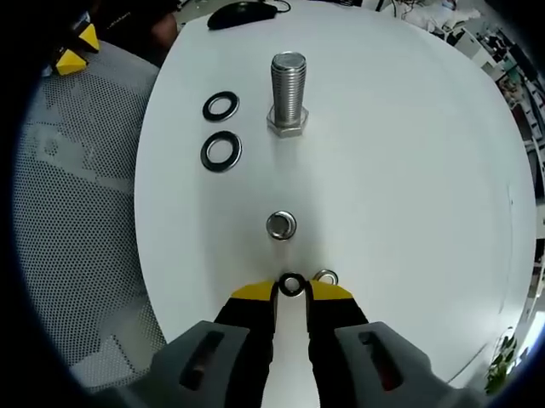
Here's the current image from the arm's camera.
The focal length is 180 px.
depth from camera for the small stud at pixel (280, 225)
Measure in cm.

12.3 centimetres.

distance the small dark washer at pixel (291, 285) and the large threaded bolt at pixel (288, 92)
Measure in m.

0.127 metres.

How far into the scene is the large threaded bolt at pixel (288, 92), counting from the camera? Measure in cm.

8.8 centimetres.

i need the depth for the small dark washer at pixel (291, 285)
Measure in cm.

12.0 centimetres.

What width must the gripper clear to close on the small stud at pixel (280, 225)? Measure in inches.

0.8 inches.

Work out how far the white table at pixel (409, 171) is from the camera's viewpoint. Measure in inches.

5.1 inches.

